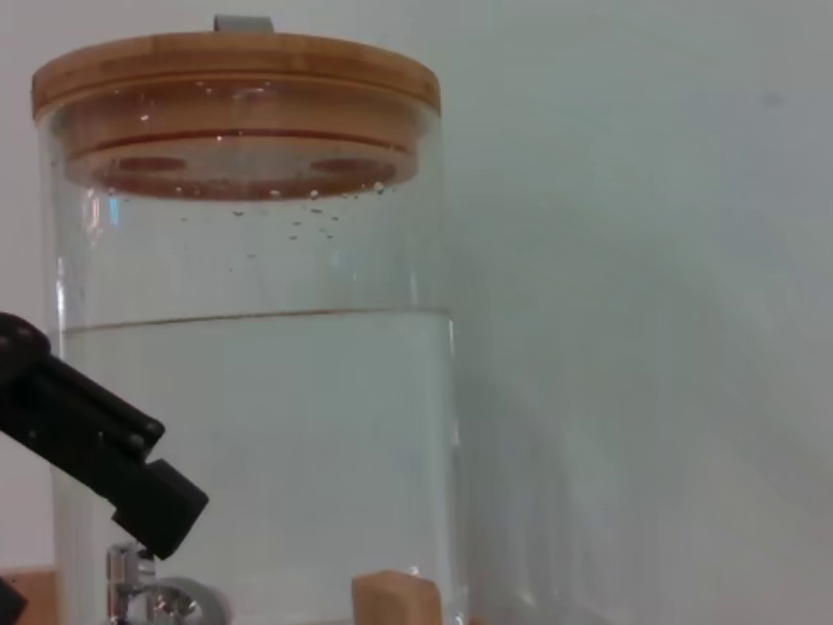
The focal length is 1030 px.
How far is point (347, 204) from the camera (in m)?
0.364
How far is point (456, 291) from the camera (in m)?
0.514
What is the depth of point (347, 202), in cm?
36.4
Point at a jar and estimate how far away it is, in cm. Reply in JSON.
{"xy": [243, 217], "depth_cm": 34.7}
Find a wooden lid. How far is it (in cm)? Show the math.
Location: (193, 55)
Opposite edges: (34, 75), (426, 69)
Apparent span = sqrt((426 - 34)**2 + (75 - 69)**2) = 392 px
Physical span ~ 13.6 cm
Depth = focal length * physical span / apparent span = 1030 * 13.6 / 392 = 35.7 cm
